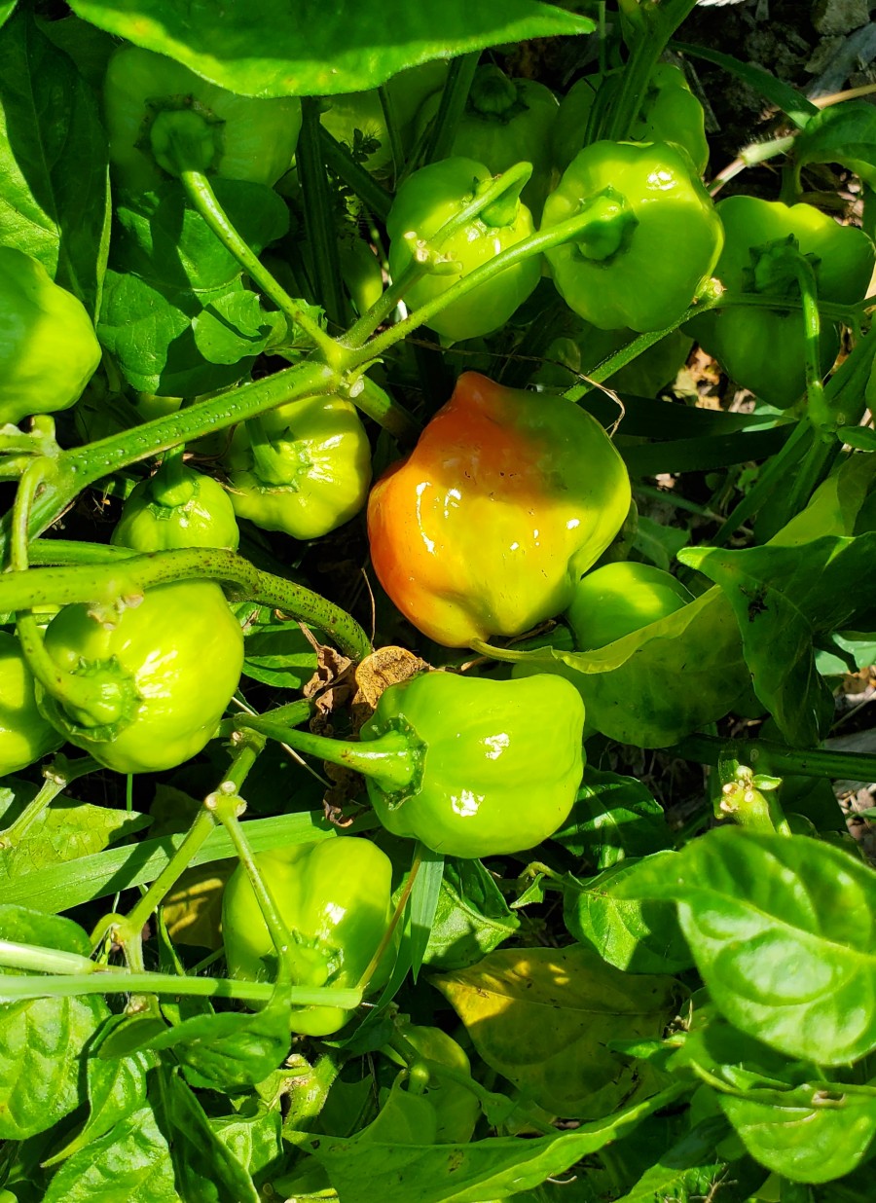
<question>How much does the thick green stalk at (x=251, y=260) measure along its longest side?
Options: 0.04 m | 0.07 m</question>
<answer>0.04 m</answer>
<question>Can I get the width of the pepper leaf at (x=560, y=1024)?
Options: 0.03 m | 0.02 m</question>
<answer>0.03 m</answer>
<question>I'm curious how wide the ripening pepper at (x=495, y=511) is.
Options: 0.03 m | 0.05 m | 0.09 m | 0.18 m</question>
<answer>0.05 m</answer>
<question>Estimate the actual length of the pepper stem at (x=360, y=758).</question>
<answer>0.03 m</answer>
